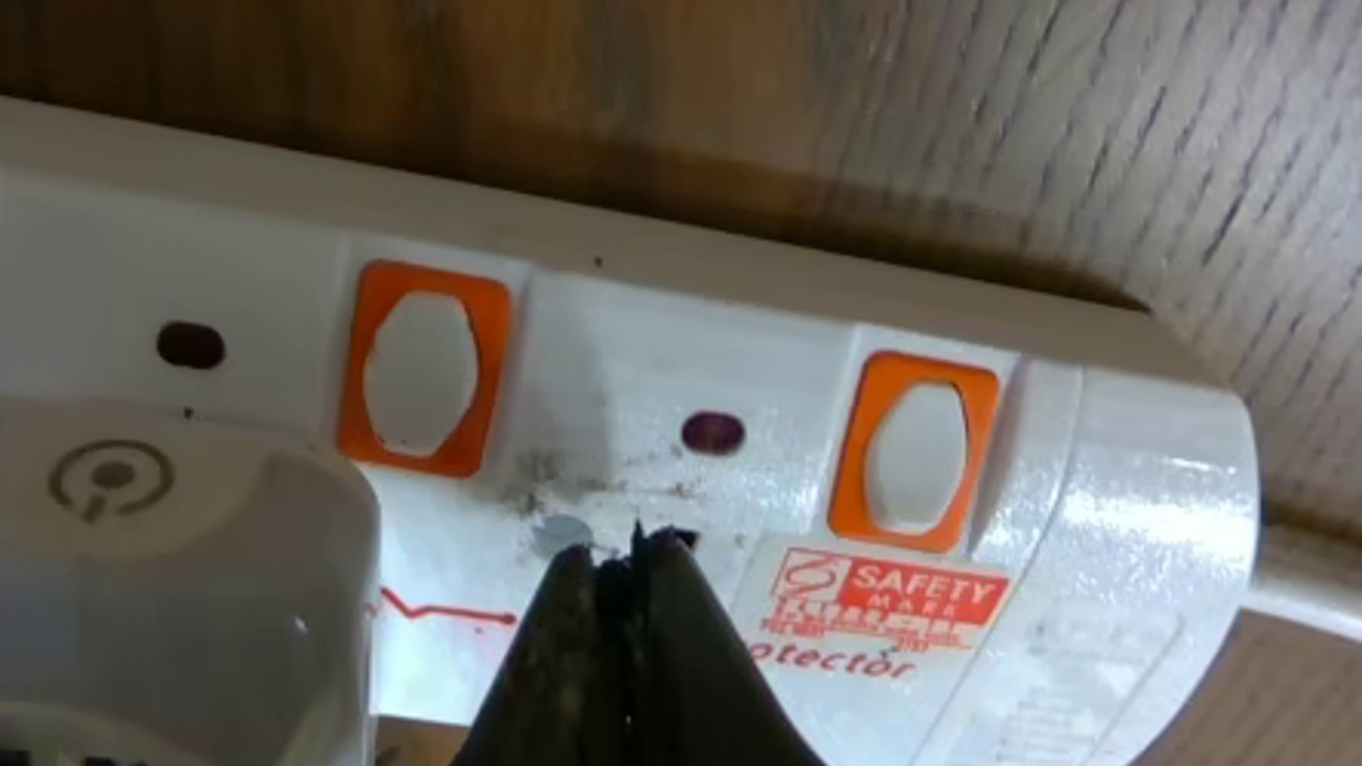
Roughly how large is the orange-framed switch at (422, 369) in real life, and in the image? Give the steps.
Physical span ≈ 2.2 cm
Endpoints: (406, 470), (439, 272)
Span in pixels = √((439 - 406)² + (470 - 272)²) = 201 px
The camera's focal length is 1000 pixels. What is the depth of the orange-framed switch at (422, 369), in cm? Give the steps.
Distance = focal length · physical span / span in pixels = 1000 · 2.2 / 201 = 10.9 cm
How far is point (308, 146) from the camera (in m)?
0.119
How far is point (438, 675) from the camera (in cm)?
12.4
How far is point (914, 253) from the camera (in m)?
0.127
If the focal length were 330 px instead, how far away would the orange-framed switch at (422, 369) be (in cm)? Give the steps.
Distance = focal length · physical span / span in pixels = 330 · 2.2 / 201 = 3.6 cm
